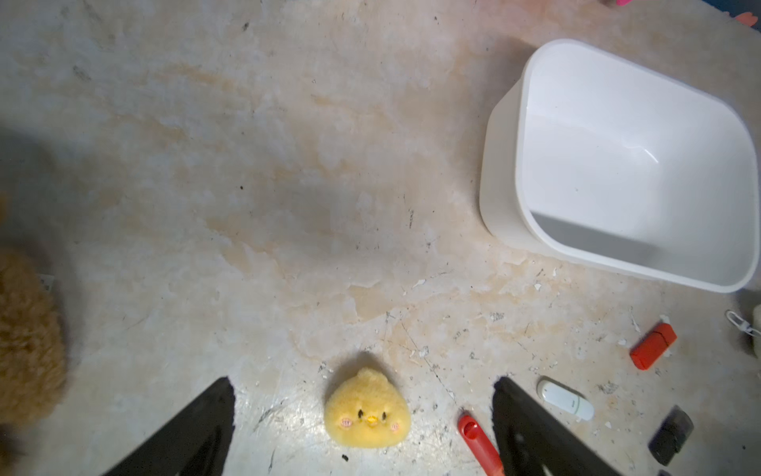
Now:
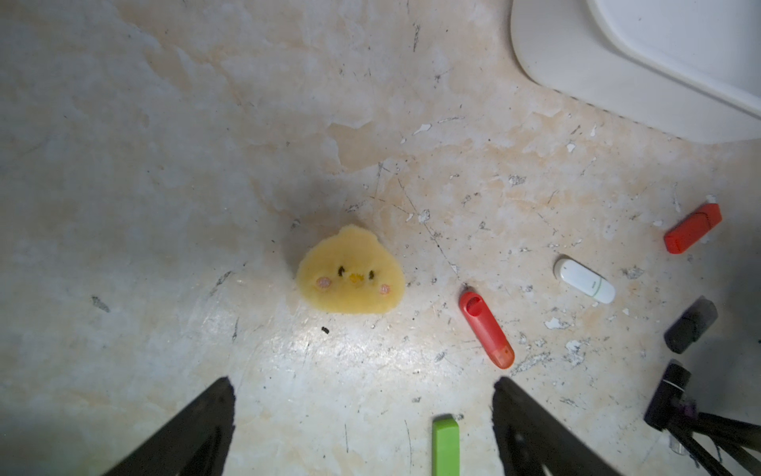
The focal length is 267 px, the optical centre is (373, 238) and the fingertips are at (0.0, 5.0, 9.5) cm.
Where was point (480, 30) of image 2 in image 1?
[457, 208]
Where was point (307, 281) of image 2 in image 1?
[333, 421]
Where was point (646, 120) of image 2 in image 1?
[592, 266]
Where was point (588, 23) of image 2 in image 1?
[526, 229]
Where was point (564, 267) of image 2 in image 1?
[544, 389]
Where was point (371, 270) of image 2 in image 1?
[384, 412]
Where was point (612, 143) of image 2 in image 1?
[571, 280]
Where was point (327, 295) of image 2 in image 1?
[349, 434]
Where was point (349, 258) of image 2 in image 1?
[367, 403]
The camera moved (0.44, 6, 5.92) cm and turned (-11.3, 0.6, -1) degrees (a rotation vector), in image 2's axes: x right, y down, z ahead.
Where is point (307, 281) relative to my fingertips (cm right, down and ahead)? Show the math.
Same point in image 1: (333, 421)
Lens distortion: small, but non-square pixels can throw off triangulation
Estimated depth: about 15.0 cm
Right of the camera = (x - centre x) * depth / focal length = (307 - 373) * 15.0 / 267 = -3.7 cm
Down from the camera = (y - centre y) * depth / focal length = (281 - 238) * 15.0 / 267 = 2.4 cm
From the fingertips = (right, down, depth) - fingertips = (-3.7, 2.4, 15.0) - (0.0, 5.0, 9.5) = (-3.7, -2.6, 5.5) cm
Between the fingers? no
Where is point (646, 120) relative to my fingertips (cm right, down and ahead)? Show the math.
Same point in image 1: (592, 266)
Lens distortion: small, but non-square pixels can throw off triangulation
Estimated depth: about 20.1 cm
Right of the camera: about 20.6 cm
Down from the camera: about -8.3 cm
From the fingertips = (right, down, depth) - fingertips = (20.6, -8.3, 20.1) - (0.0, 5.0, 9.5) = (20.6, -13.3, 10.6) cm
Between the fingers? no
